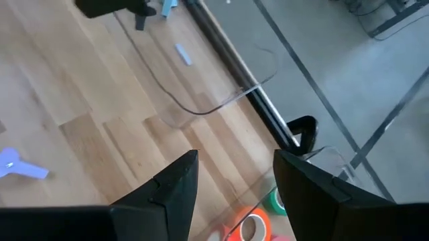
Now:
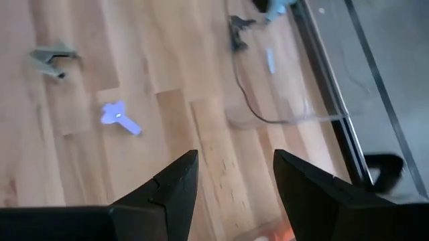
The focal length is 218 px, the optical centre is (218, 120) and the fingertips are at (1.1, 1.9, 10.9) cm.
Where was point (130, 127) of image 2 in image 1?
[33, 173]
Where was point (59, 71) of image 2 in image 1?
out of view
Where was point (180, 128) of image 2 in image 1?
[99, 154]
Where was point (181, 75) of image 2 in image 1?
[83, 98]
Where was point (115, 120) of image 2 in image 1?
[8, 171]
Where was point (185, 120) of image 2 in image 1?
[102, 145]
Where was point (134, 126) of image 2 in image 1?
[37, 170]
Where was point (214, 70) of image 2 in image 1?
[122, 83]
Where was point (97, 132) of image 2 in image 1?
out of view
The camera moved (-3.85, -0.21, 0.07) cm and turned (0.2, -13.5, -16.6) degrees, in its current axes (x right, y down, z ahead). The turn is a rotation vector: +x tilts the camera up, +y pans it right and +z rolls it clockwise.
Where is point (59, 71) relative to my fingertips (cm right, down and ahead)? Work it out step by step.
Match in image 1: out of view, so can't triangulate
Estimated depth ≈ 26.5 cm
Right of the camera ≈ -19.6 cm
Down from the camera ≈ -6.0 cm
From the fingertips = (right, down, depth) − fingertips = (-19.6, -6.0, 26.5) − (1.1, 1.9, 10.9) = (-20.7, -7.9, 15.6) cm
Would the fingertips close on that exact spot? no
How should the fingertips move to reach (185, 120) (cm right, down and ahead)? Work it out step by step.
Match in image 1: (102, 145)
Lens distortion: small
Corrected for the turn = (102, 145) rotated by (-0.2, 13.5, 16.6) degrees = (159, 119)
Disparity in x = 159 − 185 = -26 px
Pixels from centre = 159 − 218 = -59 px
Depth = (focal length × move right − pixels from centre × move ahead) ÷ disparity = (218 × (-3.85) − (-59) × 0.07) ÷ (-26) = (-839.3 − (-4.13)) ÷ (-26) = -835.17 ÷ (-26) = 32.1 cm
Right of the camera = (x − centre x) × depth ÷ focal length = (185 − 218) × 32.1 ÷ 218 = -4.9 cm
Down from the camera = (y − centre y) × depth ÷ focal length = (120 − 120) × 32.1 ÷ 218 = 0.0 cm
From the fingertips = (right, down, depth) − fingertips = (-4.9, 0.0, 32.1) − (1.1, 1.9, 10.9) = (-6.0, -1.9, 21.2) cm
Would the fingertips close on that exact spot? no
